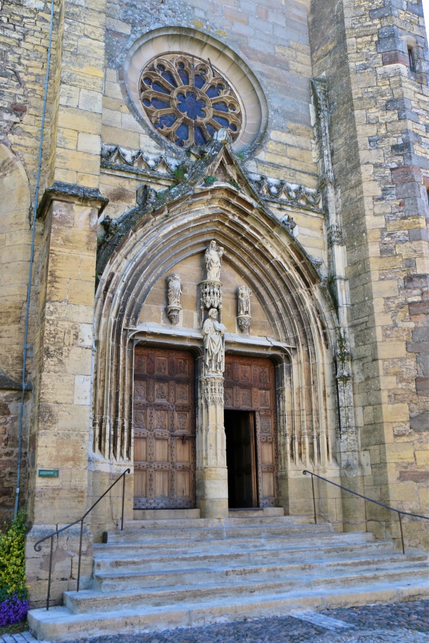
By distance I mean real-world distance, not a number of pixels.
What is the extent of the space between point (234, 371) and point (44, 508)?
417 centimetres

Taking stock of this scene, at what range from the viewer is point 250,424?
10125 mm

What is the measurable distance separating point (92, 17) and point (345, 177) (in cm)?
479

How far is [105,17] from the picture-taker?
30.0 ft

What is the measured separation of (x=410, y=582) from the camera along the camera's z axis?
752 centimetres

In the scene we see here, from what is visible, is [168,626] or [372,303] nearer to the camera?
[168,626]

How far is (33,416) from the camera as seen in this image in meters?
7.45

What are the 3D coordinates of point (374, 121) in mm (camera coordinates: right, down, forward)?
(2704, -3386, 10625)

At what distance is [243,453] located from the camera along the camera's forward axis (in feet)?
33.8

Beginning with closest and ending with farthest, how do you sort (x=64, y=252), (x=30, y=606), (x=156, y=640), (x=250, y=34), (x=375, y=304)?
(x=156, y=640), (x=30, y=606), (x=64, y=252), (x=375, y=304), (x=250, y=34)

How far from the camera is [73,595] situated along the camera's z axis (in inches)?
241

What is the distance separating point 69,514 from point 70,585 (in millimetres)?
721

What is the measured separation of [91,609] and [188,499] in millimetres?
3435

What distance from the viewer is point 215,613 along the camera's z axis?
19.6ft

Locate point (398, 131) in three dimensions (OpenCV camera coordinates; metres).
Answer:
(3.07, -3.16, 10.45)

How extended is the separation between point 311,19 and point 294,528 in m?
9.69

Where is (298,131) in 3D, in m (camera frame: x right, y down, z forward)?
(1.54, -3.51, 11.56)

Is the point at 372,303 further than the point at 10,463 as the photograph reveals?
Yes

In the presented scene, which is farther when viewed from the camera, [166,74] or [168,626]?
[166,74]

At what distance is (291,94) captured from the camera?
38.8 feet

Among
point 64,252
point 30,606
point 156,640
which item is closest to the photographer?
point 156,640

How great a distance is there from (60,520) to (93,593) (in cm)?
92

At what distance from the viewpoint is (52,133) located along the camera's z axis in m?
8.84
